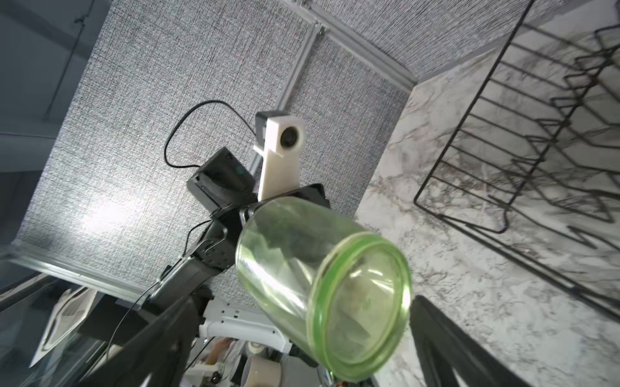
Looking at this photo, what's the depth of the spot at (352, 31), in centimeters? 73.6 centimeters.
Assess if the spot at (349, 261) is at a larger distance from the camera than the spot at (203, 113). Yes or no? No.
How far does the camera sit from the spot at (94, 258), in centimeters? 69.9 centimeters.
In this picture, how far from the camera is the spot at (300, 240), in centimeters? 11.4 centimeters.
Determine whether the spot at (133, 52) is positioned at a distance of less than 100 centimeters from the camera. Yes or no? Yes.
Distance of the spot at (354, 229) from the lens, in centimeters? 11.3 centimeters.
